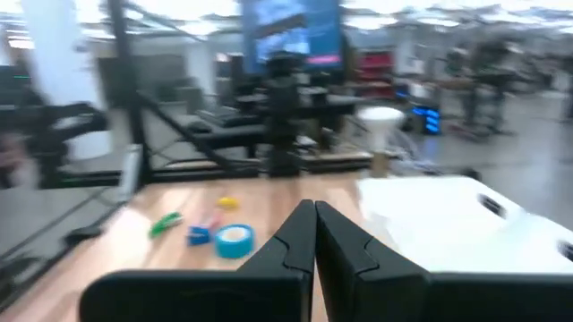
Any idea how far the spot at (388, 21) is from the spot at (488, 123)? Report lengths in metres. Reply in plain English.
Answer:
They're about 2.44m apart.
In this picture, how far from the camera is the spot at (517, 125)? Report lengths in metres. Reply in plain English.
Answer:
Maybe 5.01m.
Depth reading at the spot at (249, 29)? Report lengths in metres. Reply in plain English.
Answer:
Depth: 1.38m.
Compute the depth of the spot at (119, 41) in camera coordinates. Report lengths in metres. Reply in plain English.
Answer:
Roughly 0.66m from the viewpoint.
